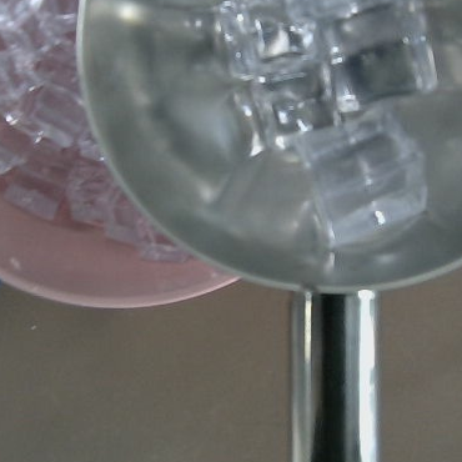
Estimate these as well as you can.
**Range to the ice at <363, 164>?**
13.1 centimeters

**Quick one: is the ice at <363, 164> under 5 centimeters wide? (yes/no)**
yes

